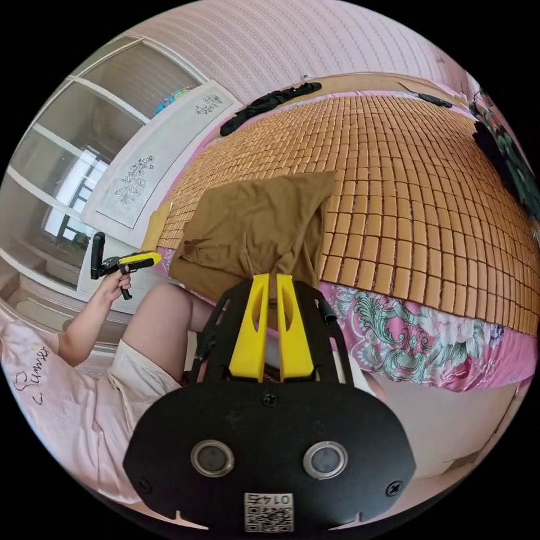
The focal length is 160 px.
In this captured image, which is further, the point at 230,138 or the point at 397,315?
the point at 230,138

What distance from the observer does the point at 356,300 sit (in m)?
0.227

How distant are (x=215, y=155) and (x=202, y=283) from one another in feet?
2.986

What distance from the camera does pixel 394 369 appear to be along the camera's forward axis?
7.03 inches

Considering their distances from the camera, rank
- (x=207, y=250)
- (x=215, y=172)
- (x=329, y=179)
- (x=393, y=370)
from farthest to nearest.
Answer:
1. (x=215, y=172)
2. (x=207, y=250)
3. (x=329, y=179)
4. (x=393, y=370)

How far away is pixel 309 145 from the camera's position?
40.4 centimetres

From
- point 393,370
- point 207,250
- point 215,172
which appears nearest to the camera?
point 393,370

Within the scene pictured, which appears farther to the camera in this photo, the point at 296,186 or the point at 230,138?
the point at 230,138

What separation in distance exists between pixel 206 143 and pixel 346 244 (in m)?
1.668

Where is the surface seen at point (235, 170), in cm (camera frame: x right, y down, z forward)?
(-15.3, -43.6, 56.5)

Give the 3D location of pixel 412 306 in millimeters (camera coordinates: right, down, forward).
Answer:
(210, 46, 177)

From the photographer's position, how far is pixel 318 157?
1.216ft

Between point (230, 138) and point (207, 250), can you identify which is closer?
point (207, 250)

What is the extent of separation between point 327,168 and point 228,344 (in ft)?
1.429

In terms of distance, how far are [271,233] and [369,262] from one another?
0.653 feet

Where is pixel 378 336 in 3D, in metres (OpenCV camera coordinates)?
(0.160, 0.091, 0.195)

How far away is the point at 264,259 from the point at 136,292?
67.01 inches

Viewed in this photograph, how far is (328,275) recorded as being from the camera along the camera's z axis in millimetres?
257

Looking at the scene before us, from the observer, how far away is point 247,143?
0.629 m

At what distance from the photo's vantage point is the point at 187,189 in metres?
0.824

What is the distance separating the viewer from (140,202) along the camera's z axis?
965 millimetres

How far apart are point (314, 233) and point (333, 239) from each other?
37mm

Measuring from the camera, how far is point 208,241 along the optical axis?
44.0 centimetres
